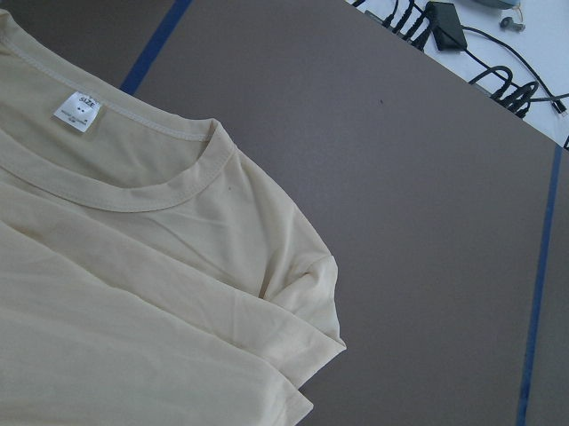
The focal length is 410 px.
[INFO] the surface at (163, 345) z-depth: 0.255 m.
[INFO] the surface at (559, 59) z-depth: 0.677 m.
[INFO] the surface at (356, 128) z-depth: 0.356 m.
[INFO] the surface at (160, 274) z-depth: 0.266 m.
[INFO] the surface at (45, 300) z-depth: 0.240 m.
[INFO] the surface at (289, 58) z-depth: 0.347 m.
